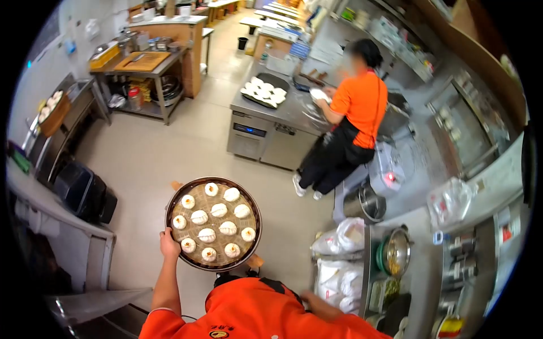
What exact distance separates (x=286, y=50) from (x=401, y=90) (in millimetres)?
1272

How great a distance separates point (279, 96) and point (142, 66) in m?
1.377

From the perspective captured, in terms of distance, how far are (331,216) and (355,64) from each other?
1539mm

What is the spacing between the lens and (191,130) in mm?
1849

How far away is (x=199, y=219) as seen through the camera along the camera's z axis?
67.7 centimetres

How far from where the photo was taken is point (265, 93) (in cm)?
126.6

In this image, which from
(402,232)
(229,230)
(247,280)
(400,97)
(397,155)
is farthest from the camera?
(400,97)

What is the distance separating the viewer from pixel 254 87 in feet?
4.130

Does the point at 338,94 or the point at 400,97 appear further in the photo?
the point at 400,97

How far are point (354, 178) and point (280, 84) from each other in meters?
1.173

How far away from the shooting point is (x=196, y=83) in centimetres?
197.6

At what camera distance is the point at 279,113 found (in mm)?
1209

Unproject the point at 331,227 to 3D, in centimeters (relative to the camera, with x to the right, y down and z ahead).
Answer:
(66.0, 67.7, 171.9)

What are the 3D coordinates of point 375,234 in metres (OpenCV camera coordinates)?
(0.806, 0.536, 1.086)

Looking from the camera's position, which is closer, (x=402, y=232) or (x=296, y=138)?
(x=402, y=232)

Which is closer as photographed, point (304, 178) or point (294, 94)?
point (294, 94)

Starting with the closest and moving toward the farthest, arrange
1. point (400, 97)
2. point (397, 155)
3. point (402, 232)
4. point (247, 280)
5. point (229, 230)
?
1. point (247, 280)
2. point (229, 230)
3. point (402, 232)
4. point (397, 155)
5. point (400, 97)

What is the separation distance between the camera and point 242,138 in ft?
4.785

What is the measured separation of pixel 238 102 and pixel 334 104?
0.651m

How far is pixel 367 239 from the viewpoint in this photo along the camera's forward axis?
94.1 centimetres

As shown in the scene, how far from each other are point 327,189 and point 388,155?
2.379 feet

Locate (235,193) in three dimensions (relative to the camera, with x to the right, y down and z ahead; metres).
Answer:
(-0.160, 0.133, 0.775)

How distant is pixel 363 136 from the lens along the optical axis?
100.6 centimetres
